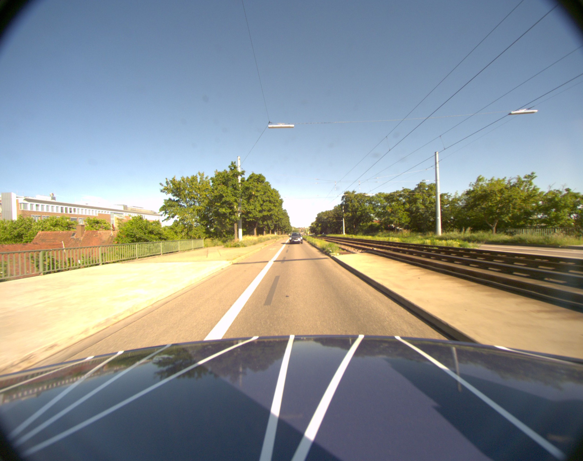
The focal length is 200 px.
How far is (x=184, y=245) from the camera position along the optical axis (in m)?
17.8

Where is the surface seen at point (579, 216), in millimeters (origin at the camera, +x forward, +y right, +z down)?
(19892, 27909, -1532)

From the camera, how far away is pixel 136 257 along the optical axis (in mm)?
13332

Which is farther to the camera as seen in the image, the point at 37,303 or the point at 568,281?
the point at 568,281

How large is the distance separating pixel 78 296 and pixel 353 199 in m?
57.4

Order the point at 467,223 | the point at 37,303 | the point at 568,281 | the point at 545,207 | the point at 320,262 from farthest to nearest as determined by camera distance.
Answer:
the point at 467,223, the point at 545,207, the point at 320,262, the point at 568,281, the point at 37,303

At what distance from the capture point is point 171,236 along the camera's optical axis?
17.2 m

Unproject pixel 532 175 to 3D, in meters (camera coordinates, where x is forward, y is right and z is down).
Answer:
(20.85, 24.48, -5.83)

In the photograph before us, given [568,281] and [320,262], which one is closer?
[568,281]

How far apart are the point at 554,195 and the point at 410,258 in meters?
22.0

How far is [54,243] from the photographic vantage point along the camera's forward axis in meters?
26.3

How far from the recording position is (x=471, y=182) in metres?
29.9

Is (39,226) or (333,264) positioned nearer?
(333,264)

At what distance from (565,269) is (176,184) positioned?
30348mm

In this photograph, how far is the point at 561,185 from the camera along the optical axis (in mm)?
20121

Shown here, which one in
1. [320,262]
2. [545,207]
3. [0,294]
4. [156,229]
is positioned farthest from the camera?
[545,207]

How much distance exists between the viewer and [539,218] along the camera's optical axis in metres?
22.3

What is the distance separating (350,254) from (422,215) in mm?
32304

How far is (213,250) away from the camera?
18694 millimetres

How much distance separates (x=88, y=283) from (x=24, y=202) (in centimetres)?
10201

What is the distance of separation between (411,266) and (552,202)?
24.6 m

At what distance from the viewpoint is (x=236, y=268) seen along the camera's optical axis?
33.3 ft

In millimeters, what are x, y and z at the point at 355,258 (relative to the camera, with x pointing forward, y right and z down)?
(10999, 3382, 1380)
